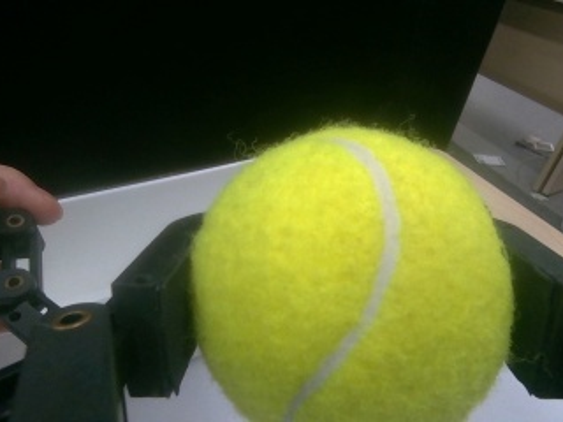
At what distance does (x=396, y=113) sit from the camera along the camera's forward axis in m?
1.468

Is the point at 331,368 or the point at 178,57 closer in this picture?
the point at 331,368

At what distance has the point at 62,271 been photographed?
274 millimetres

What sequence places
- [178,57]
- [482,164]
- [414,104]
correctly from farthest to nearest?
[482,164]
[414,104]
[178,57]

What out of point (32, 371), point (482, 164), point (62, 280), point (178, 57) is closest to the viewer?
point (32, 371)

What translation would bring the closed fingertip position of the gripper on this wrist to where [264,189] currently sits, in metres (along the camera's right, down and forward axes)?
(-0.018, -0.010, -0.042)

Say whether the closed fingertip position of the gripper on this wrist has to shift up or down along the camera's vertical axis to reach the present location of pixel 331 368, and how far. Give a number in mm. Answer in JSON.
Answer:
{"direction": "down", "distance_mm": 19}

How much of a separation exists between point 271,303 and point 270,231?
0.012 m

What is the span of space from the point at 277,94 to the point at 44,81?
1.940 feet

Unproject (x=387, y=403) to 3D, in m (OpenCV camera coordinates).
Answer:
(0.017, 0.031, 0.061)

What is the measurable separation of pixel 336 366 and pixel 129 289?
38 mm

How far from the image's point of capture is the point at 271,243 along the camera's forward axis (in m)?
0.064

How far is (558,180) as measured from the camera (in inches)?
60.47

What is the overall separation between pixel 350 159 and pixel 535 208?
5.802ft

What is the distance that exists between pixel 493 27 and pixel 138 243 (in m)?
1.234

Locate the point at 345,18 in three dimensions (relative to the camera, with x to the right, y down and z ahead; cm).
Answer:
(18.7, -55.9, 109.4)

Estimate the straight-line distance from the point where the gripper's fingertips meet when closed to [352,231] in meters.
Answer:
0.050

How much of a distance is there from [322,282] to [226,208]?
0.025 meters

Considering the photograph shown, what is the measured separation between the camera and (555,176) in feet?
4.949

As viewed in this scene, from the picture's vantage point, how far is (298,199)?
65 millimetres

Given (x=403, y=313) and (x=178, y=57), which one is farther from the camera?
(x=178, y=57)

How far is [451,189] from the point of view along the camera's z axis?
6.8 cm

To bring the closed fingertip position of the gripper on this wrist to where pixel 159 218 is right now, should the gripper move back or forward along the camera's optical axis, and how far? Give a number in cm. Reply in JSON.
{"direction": "forward", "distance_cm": 17.7}

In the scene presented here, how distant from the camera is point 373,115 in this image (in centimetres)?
143.8

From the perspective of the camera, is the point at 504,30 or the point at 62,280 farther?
the point at 504,30

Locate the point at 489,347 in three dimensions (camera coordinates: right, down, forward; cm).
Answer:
(3.7, 2.4, 6.5)

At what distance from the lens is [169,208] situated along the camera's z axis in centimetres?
28.8
